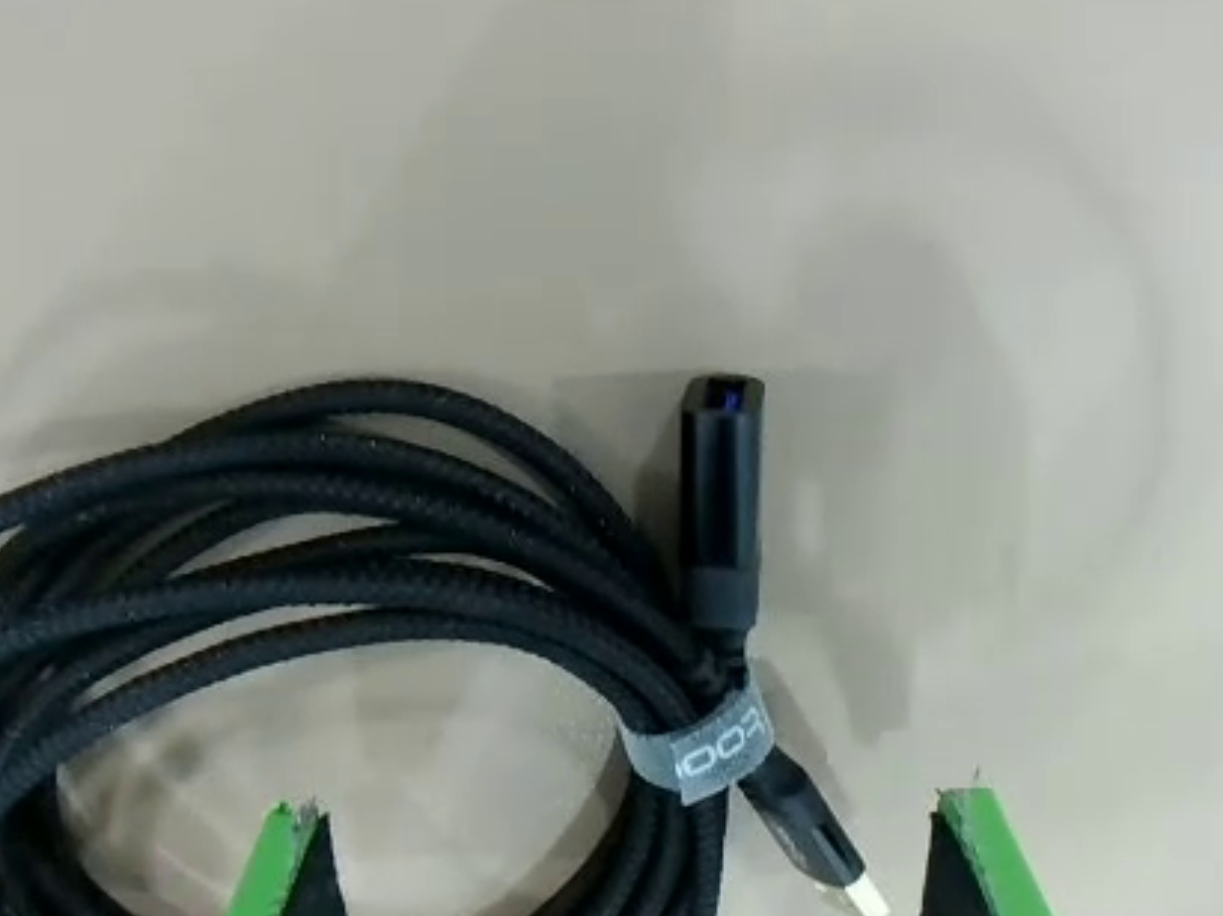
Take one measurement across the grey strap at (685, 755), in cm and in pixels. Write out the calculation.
True size ≈ 1.9 cm
Endpoints: (639, 772), (771, 726)
Apparent size = √((771 - 639)² + (772 - 726)²) = 140 px
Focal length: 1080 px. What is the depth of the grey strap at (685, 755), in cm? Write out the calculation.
Distance = focal length · true size / apparent size = 1080 · 1.9 / 140 = 14.7 cm
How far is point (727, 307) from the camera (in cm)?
14.0
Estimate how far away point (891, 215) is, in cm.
13.8
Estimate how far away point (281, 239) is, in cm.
12.9
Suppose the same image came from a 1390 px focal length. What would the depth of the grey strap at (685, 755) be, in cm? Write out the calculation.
Distance = focal length · true size / apparent size = 1390 · 1.9 / 140 = 18.9 cm
